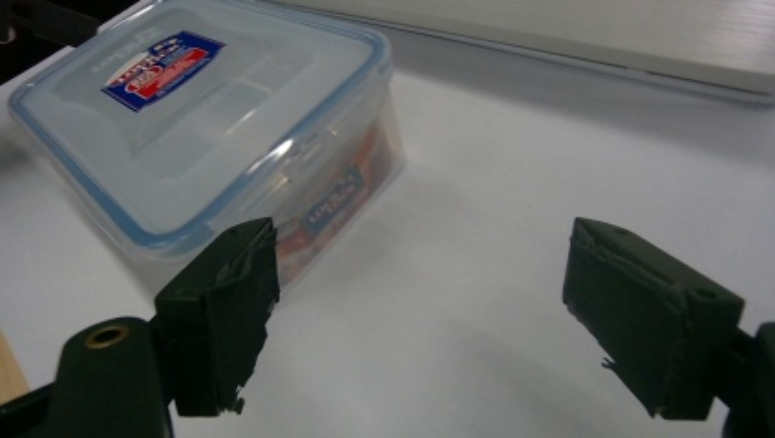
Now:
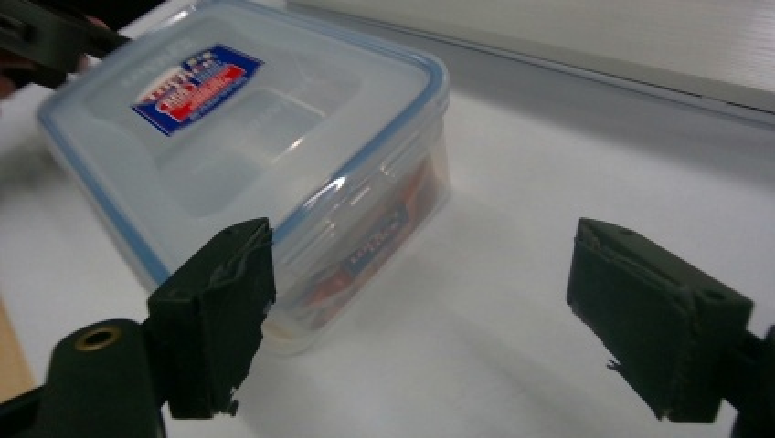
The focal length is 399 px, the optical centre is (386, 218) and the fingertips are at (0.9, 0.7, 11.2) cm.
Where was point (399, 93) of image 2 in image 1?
[345, 65]
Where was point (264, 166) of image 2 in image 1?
[224, 132]
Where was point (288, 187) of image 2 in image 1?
[245, 148]
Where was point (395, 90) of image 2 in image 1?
[342, 62]
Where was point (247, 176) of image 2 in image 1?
[209, 141]
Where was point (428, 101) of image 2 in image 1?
[371, 69]
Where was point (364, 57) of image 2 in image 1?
[316, 35]
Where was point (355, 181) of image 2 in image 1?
[305, 140]
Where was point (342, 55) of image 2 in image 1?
[296, 35]
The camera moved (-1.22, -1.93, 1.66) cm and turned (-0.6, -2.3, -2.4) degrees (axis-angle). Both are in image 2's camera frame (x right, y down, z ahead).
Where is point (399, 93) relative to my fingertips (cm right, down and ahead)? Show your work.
In image 1: (345, 65)
Lens distortion: small
Corrected for the turn = (345, 65) rotated by (0.6, 2.3, 2.4) degrees = (368, 59)
Parallax in y = 59 - 93 = -34 px
Pixels from centre = 59 - 218 = -159 px
Depth = (focal length * move down - pixels from centre * move ahead) / parallax = (399 * (-1.93) - (-159) * 1.66) / (-34) = (-770.07 - (-263.94)) / (-34) = -506.13 / (-34) = 14.9 cm
Right of the camera = (x - centre x) * depth / focal length = (399 - 386) * 14.9 / 399 = 0.5 cm
Down from the camera = (y - centre y) * depth / focal length = (93 - 218) * 14.9 / 399 = -4.7 cm
Offset = (right, down, depth) - fingertips = (0.5, -4.7, 14.9) - (0.9, 0.7, 11.2) = (-0.4, -5.4, 3.7) cm
Between the fingers? no
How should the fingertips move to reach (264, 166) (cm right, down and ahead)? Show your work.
In image 1: (224, 132)
Lens distortion: small
Corrected for the turn = (224, 132) rotated by (0.6, 2.3, 2.4) degrees = (246, 123)
Parallax in y = 123 - 166 = -43 px
Pixels from centre = 123 - 218 = -95 px
Depth = (focal length * move down - pixels from centre * move ahead) / parallax = (399 * (-1.93) - (-95) * 1.66) / (-43) = (-770.07 - (-157.7)) / (-43) = -612.37 / (-43) = 14.2 cm
Right of the camera = (x - centre x) * depth / focal length = (264 - 386) * 14.2 / 399 = -4.3 cm
Down from the camera = (y - centre y) * depth / focal length = (166 - 218) * 14.2 / 399 = -1.9 cm
Offset = (right, down, depth) - fingertips = (-4.3, -1.9, 14.2) - (0.9, 0.7, 11.2) = (-5.2, -2.6, 3.0) cm
Between the fingers? no
